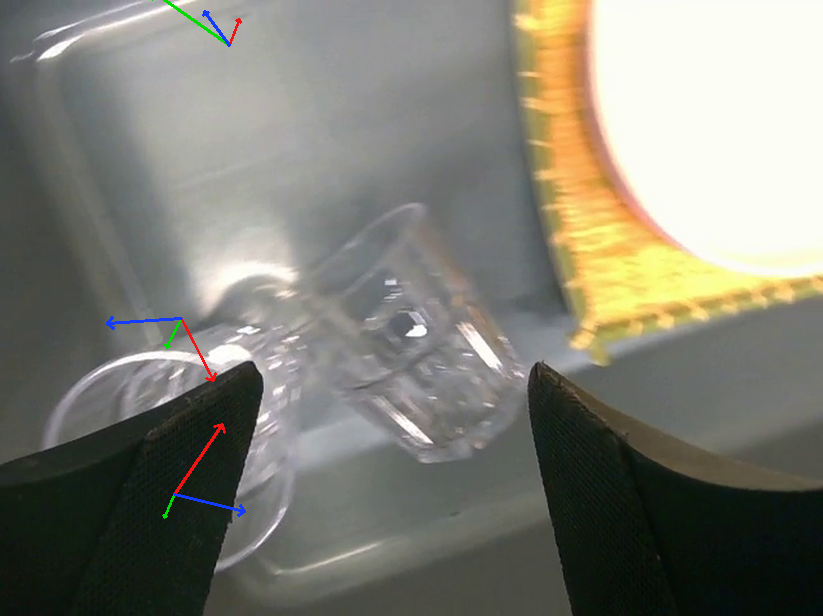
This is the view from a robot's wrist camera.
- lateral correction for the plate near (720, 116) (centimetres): 15.0 right
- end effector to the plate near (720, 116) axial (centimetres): 13.9
